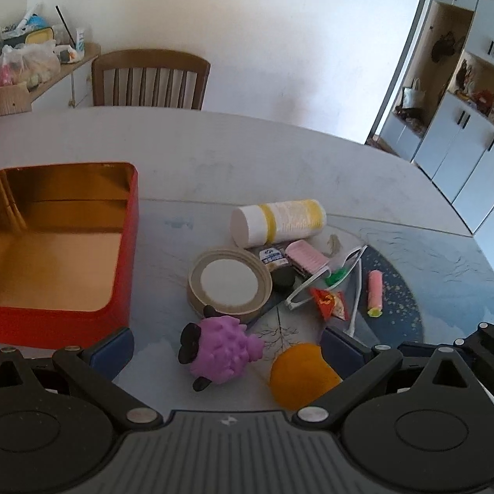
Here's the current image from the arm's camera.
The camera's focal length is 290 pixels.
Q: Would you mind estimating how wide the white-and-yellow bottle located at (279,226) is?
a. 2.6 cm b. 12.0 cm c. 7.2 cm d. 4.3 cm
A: d. 4.3 cm
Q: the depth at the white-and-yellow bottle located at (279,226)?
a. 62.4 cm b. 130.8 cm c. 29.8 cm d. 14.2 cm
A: c. 29.8 cm
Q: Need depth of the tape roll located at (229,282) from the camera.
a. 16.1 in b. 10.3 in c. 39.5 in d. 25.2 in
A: b. 10.3 in
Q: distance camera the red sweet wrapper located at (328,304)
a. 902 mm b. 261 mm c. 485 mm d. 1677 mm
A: b. 261 mm
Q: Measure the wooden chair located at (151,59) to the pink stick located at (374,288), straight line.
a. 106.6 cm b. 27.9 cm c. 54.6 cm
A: a. 106.6 cm
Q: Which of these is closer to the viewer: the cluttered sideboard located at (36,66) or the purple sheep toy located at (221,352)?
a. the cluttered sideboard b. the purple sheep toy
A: b. the purple sheep toy
